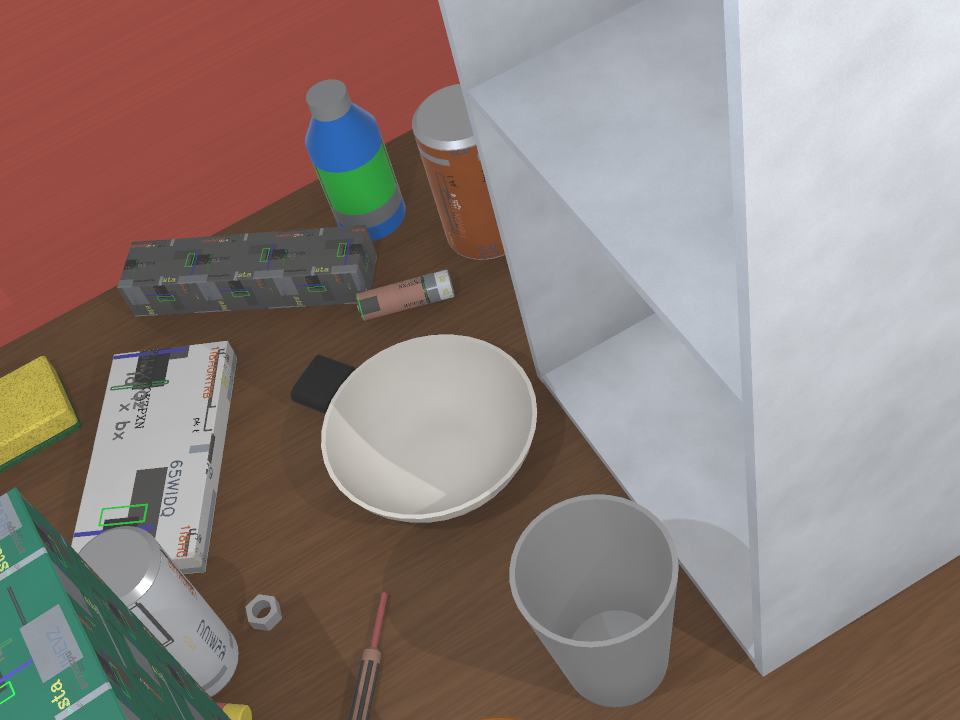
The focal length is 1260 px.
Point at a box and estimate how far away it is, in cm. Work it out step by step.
Location: (161, 449)
Edge pixels: (95, 440), (221, 459)
Span in pixels = sqrt((221 - 95)**2 + (459 - 440)**2) = 127 px
True span ~ 9.4 cm
Distance = focal length * true span / span in pixels = 1260 * 9.4 / 127 = 93.3 cm
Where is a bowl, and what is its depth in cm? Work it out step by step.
Location: (429, 428)
Edge pixels: (325, 464), (534, 394)
Span in pixels = sqrt((534 - 325)**2 + (464 - 394)**2) = 220 px
True span ~ 14.3 cm
Distance = focal length * true span / span in pixels = 1260 * 14.3 / 220 = 81.9 cm
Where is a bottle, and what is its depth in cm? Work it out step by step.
Location: (352, 161)
Edge pixels: (316, 172), (385, 148)
Span in pixels = sqrt((385 - 316)**2 + (172 - 148)**2) = 73 px
True span ~ 5.4 cm
Distance = focal length * true span / span in pixels = 1260 * 5.4 / 73 = 93.2 cm
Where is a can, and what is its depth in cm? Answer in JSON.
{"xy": [165, 603], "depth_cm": 69.6}
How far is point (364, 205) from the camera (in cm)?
95.6
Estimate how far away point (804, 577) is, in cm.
65.0
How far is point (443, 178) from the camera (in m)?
0.885
